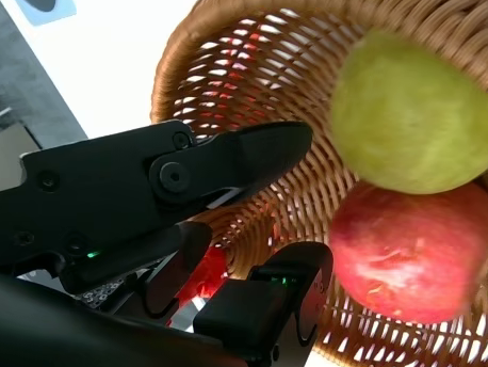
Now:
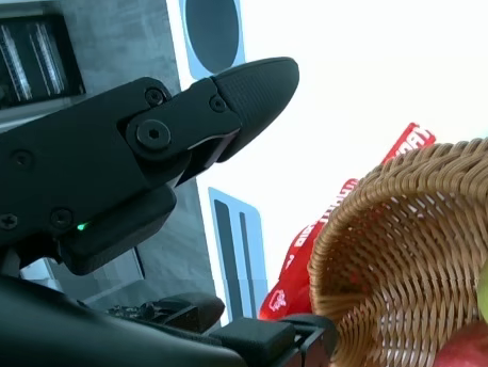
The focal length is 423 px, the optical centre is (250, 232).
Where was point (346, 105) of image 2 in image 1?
[173, 2]
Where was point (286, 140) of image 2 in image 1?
[142, 68]
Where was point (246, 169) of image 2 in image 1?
[126, 115]
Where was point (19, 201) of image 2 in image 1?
on the gripper
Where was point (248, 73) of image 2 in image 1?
moved
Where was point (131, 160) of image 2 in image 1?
on the gripper
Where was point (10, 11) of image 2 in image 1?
out of view
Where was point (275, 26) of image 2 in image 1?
out of view
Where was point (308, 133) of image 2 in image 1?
[156, 52]
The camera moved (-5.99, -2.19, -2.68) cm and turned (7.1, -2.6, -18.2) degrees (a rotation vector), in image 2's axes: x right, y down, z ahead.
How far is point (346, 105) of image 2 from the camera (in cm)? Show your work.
Same point in image 1: (173, 2)
Lens distortion: small
With the camera's turn undone = (173, 2) rotated by (-7.1, 2.6, 18.2) degrees = (259, 57)
Disparity in x = 259 - 346 = -87 px
Pixels from centre = 259 - 250 = 9 px
Depth = (focal length × move right - pixels from centre × move ahead) / disparity = (423 × (-5.99) - 9 × (-2.68)) / (-87) = (-2533.77 - (-24.12)) / (-87) = -2509.65 / (-87) = 28.8 cm
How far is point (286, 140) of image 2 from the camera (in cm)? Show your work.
Same point in image 1: (142, 68)
Lens distortion: small
With the camera's turn undone = (142, 68) rotated by (-7.1, 2.6, 18.2) degrees = (212, 105)
Disparity in x = 212 - 286 = -74 px
Pixels from centre = 212 - 250 = -38 px
Depth = (focal length × move right - pixels from centre × move ahead) / disparity = (423 × (-5.99) - (-38) × (-2.68)) / (-74) = (-2533.77 - 101.84) / (-74) = -2635.61 / (-74) = 35.6 cm
